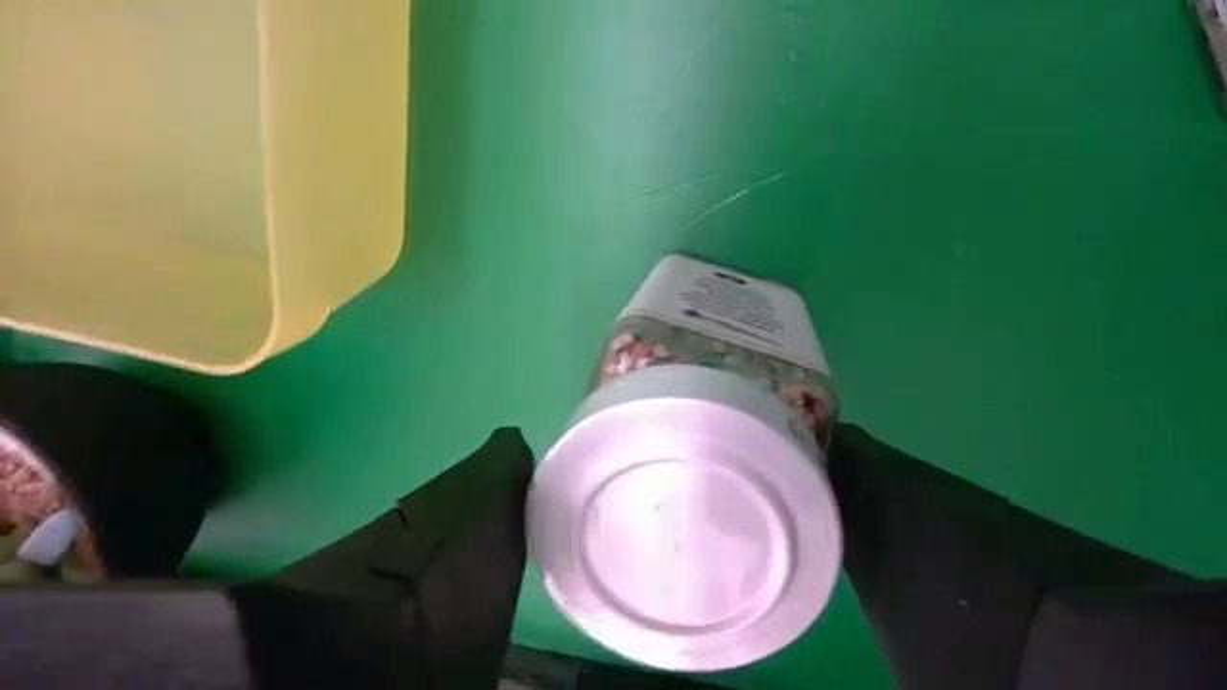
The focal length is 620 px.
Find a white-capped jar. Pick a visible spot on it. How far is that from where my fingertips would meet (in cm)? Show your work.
Where the fingertips would meet: pixel (676, 459), depth: about 11.0 cm
White-capped jar: pixel (687, 545), depth: about 9.0 cm
Ahead = object depth - fingertip depth = 9.0 - 11.0 = -2.0 cm
Right of the fingertips: about 0.0 cm
Down from the fingertips: about 0.9 cm
Total distance = sqrt(ahead^2 + right^2 + down^2) = sqrt((-2.0)^2 + 0.0^2 + 0.9^2) = 2.2 cm
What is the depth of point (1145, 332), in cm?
17.3
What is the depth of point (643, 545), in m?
0.091
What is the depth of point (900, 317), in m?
0.183
